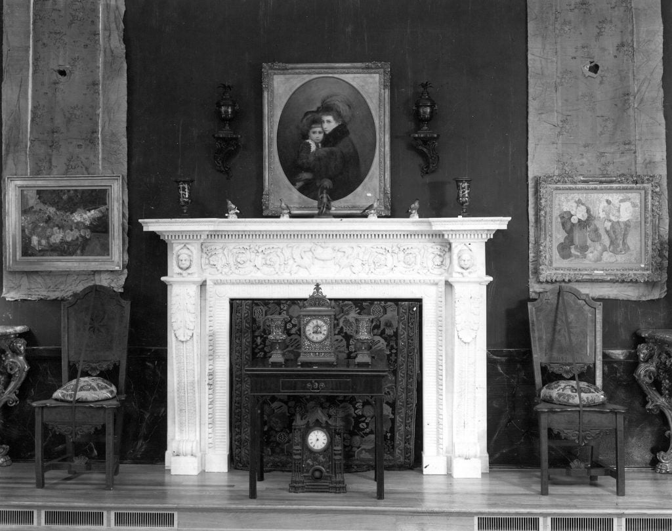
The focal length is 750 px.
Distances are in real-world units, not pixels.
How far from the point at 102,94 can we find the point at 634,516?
4.69m

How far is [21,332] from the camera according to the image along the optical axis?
5535 mm

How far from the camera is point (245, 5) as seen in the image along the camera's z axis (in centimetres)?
567

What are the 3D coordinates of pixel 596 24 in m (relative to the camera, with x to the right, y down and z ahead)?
(1.92, -1.78, 5.53)

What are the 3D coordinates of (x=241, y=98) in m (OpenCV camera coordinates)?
(-0.72, -1.27, 5.68)

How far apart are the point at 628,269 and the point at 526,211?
849 millimetres

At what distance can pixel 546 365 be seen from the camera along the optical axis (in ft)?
17.6

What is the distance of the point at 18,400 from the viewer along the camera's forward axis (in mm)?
5633

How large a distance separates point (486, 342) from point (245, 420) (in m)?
1.87

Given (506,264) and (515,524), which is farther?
(506,264)

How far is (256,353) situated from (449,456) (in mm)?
1586

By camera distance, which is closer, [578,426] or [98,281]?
[578,426]

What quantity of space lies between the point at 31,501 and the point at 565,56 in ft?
15.7

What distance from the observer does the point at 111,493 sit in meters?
4.87

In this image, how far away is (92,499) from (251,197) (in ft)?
7.82

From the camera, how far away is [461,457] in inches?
208

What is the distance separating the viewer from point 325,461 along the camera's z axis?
491cm

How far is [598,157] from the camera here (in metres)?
5.52

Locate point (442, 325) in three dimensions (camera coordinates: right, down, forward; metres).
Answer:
(0.77, 0.44, 5.40)

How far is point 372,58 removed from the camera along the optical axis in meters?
5.62
